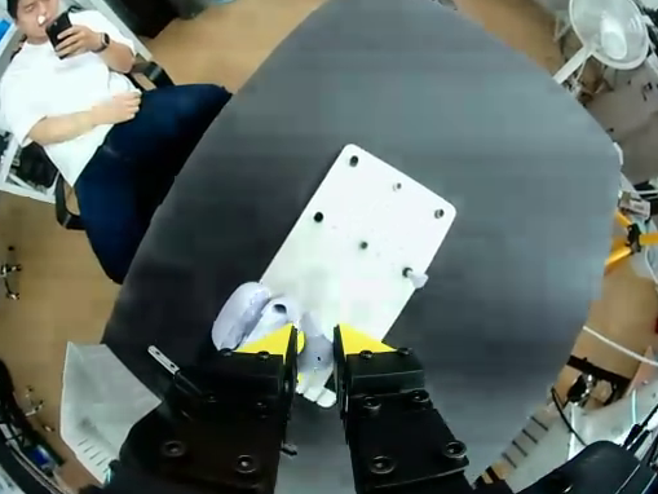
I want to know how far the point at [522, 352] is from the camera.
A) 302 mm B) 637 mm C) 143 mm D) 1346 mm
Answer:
A)
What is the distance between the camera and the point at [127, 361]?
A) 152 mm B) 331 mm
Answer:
B)
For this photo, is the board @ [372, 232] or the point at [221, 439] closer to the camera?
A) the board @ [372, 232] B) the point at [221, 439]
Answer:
B)
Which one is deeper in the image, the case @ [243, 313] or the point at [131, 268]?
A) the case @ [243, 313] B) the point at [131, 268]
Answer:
B)
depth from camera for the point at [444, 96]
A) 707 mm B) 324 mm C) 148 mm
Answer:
B)
